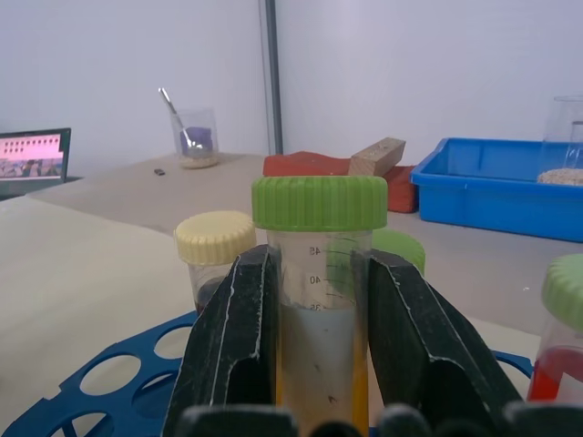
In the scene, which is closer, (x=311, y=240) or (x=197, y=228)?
(x=311, y=240)

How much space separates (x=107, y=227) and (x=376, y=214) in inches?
17.97

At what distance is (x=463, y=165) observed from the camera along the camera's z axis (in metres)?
0.550

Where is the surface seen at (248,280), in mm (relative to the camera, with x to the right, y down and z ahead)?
(-8, 13, 77)

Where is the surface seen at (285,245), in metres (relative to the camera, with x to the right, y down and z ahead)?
(0.000, 0.006, 0.084)

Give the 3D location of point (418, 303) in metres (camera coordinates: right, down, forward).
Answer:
(0.025, 0.016, 0.068)

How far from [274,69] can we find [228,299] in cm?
92.9

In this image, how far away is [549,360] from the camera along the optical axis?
0.119 m

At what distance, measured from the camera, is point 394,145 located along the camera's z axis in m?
0.517

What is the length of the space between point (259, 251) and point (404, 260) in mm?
36

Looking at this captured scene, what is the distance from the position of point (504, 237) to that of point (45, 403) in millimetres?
394

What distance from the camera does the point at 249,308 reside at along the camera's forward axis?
6.7 cm

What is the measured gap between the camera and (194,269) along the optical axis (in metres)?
0.150

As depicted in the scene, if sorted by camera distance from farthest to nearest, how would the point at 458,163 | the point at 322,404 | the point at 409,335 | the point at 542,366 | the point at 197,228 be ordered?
the point at 458,163 → the point at 197,228 → the point at 542,366 → the point at 322,404 → the point at 409,335

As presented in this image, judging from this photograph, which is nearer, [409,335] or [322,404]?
[409,335]

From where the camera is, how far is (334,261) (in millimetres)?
81

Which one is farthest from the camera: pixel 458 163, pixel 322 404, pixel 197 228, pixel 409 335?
pixel 458 163

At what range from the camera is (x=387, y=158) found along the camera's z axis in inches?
18.89

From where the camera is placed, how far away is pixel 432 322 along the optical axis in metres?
0.063

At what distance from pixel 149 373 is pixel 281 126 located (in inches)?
34.05

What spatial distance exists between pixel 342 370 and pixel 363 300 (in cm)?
1.7

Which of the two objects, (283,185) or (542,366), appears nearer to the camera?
(283,185)

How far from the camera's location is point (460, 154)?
549 millimetres
